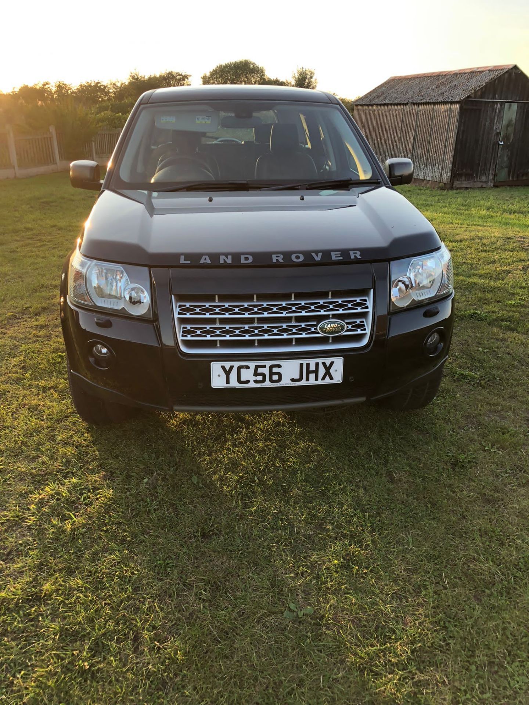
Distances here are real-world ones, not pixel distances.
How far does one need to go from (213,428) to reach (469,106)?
635 inches

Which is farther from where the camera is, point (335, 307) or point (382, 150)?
point (382, 150)

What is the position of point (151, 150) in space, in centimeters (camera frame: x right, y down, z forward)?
(-73, -130, 346)

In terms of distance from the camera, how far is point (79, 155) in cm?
1927

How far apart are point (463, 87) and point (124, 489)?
17633mm

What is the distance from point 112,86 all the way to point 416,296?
50.9 m

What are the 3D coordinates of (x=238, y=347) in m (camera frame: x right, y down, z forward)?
(-0.11, -0.02, 2.32)

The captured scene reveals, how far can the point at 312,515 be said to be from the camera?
2361mm

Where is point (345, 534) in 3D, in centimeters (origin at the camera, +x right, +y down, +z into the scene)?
(34, 76, 225)

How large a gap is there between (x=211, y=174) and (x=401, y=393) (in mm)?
1727

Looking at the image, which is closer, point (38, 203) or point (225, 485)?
point (225, 485)

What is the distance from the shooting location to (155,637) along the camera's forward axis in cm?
179

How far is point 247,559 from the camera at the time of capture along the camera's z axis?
212 centimetres

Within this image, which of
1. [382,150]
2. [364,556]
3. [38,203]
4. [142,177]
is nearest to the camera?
[364,556]

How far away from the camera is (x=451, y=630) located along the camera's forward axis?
182 centimetres

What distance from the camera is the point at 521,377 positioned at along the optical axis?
366 cm

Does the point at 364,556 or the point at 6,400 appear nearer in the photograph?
the point at 364,556

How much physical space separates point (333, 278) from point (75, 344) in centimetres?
122

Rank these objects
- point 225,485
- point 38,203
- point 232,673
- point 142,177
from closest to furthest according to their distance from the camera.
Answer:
point 232,673 → point 225,485 → point 142,177 → point 38,203

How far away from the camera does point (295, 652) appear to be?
175 cm

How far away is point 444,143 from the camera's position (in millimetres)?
16406

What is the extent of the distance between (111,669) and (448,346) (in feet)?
6.64

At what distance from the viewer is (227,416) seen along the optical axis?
317 centimetres
